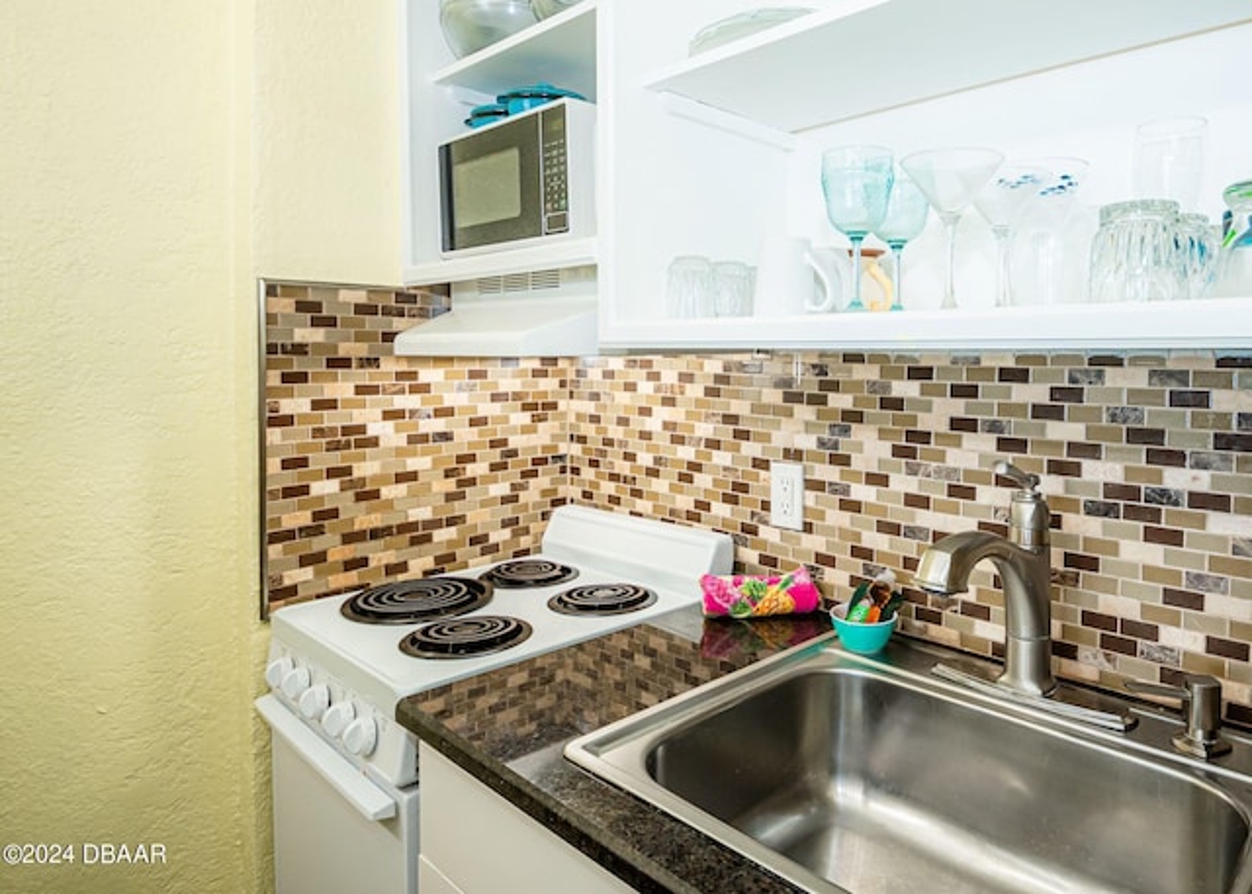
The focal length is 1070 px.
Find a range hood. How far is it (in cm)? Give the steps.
Pixel: (513, 317)
Endpoints: (396, 337), (597, 304)
Size in the image = sqrt((597 - 396)^2 + (337 - 304)^2) = 204 px
Physical size: about 37.7 cm
Depth = focal length * physical size / size in the image = 1070 * 37.7 / 204 = 197.7 cm
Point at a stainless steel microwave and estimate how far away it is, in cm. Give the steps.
Pixel: (519, 180)
Endpoints: (443, 229), (593, 134)
Size in the image = sqrt((593 - 443)^2 + (229 - 134)^2) = 178 px
Physical size: about 31.5 cm
Depth = focal length * physical size / size in the image = 1070 * 31.5 / 178 = 189.4 cm
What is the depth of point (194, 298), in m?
1.998
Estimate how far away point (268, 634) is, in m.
2.065
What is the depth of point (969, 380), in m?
1.695
